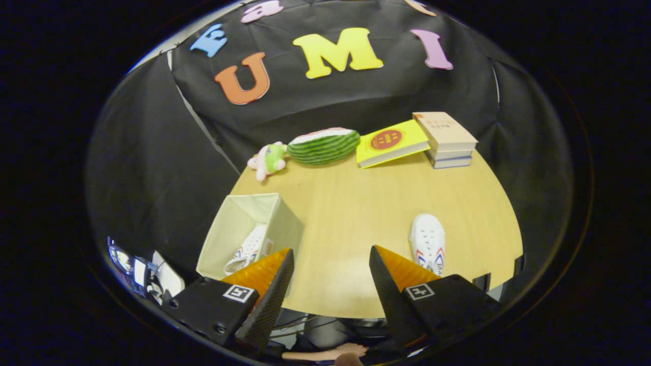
Pulling the shoe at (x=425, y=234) to centre it in the picture: is the leading edge its left or right side? Answer: Left
Is more or less of the shoe found on the photo's left half than on its right half? Answer: Less
Suppose a radar at the camera lens pinged once. Would the echo off the yellow book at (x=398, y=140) arrive after the echo off the shoe? Answer: Yes
